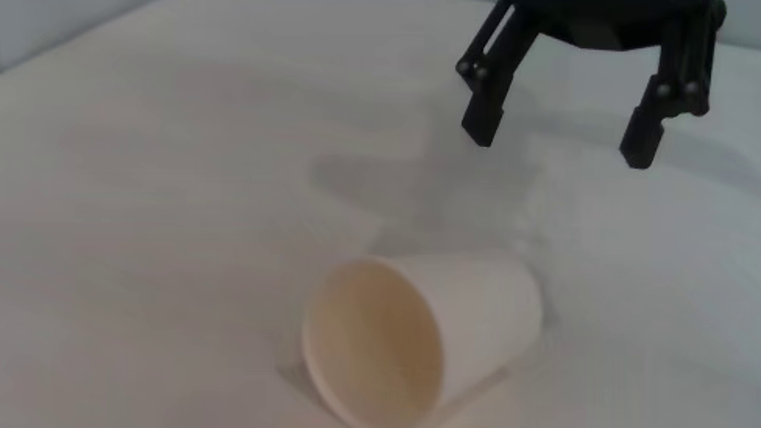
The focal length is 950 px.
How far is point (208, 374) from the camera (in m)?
0.402
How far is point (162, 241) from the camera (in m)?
0.488
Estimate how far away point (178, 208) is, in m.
0.517
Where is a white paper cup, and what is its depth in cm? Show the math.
Location: (407, 333)
Opposite edges: (367, 258), (469, 392)
Size in pixels = √((469 - 367)² + (392 - 258)²) = 168 px
Real size ≈ 7.0 cm
Depth = focal length × real size / size in pixels = 950 × 7.0 / 168 = 39.6 cm
